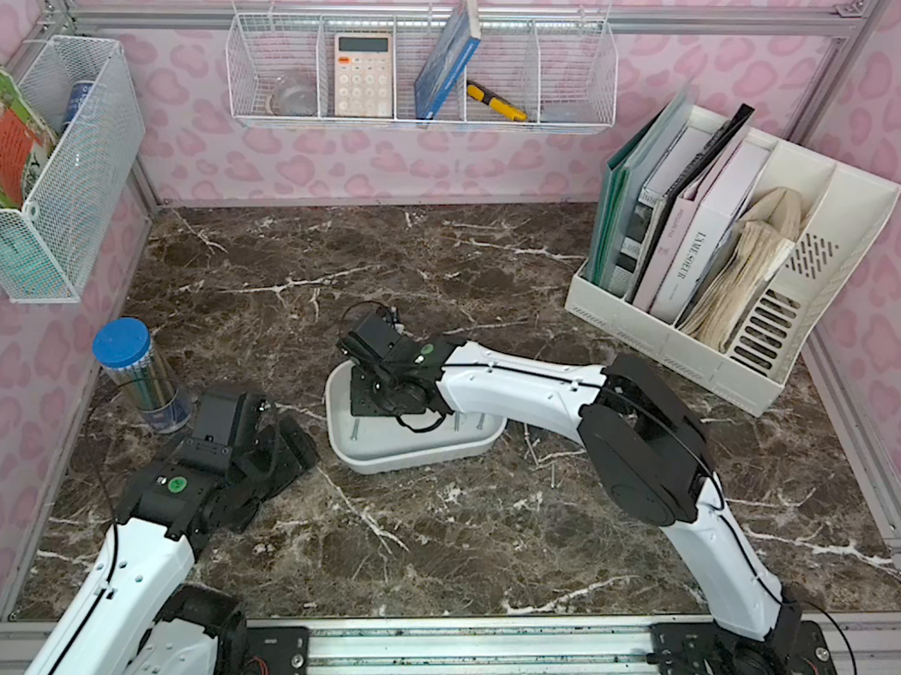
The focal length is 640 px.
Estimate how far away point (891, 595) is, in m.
0.796
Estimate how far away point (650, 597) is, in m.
0.798
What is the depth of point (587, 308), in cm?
104.1
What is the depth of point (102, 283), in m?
1.118
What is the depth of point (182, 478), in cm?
56.1
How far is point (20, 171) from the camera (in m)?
0.796
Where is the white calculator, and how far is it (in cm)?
(363, 61), 96.9 cm
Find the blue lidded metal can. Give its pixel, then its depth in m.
(126, 351), 0.784 m
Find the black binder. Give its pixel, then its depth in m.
(738, 119), 0.900 m
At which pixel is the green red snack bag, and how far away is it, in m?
(4, 135), 0.768 m
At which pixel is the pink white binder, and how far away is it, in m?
(699, 219), 0.871 m
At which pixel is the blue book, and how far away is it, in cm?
(453, 52), 89.4 cm
